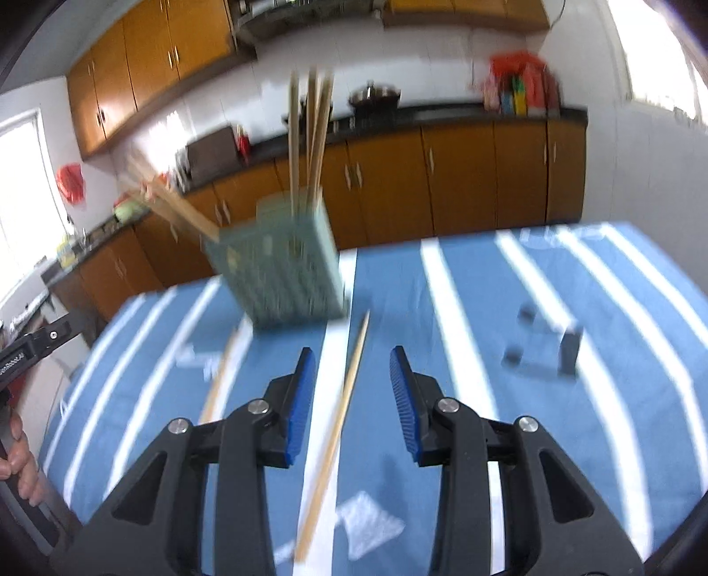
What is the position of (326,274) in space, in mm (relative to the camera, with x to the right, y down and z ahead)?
(-27, -15, 282)

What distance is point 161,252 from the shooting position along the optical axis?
1.502 m

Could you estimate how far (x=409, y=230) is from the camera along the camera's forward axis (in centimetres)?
147.8

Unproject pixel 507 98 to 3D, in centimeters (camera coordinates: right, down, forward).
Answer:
(104.3, -128.3, 127.6)

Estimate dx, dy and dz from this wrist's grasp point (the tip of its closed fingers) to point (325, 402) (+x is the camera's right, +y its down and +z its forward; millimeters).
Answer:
(-27, 69, 109)

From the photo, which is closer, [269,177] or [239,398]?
[239,398]

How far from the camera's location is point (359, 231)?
4.855 feet

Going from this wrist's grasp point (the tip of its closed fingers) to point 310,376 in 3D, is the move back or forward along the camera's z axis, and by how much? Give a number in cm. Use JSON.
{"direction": "back", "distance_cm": 2.6}

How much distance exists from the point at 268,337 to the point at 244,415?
0.271 m

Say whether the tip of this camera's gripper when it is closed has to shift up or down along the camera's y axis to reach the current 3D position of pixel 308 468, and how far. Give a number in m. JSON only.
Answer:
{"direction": "down", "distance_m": 0.110}

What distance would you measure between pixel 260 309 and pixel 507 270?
12.88 inches

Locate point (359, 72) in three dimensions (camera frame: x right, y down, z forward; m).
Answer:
(0.044, -1.426, 1.378)

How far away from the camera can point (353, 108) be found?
131.7 cm

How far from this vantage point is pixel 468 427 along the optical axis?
0.065 metres

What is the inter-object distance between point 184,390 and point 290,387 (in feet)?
0.928

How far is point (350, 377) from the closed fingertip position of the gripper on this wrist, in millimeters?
133

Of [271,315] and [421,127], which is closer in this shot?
[271,315]

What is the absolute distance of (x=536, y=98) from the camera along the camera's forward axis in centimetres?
109.1

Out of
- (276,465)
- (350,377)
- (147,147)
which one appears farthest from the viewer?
(147,147)

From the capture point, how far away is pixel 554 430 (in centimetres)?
15.4

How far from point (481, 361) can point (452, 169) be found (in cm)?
130.4

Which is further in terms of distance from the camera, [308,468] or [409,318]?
[409,318]

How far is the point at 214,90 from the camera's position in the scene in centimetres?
137.8

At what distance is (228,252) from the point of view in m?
0.260

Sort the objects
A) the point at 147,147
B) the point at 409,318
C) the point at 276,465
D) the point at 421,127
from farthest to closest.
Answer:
1. the point at 147,147
2. the point at 421,127
3. the point at 409,318
4. the point at 276,465

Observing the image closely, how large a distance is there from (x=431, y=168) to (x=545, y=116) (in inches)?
33.85

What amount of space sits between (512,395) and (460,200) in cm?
138.3
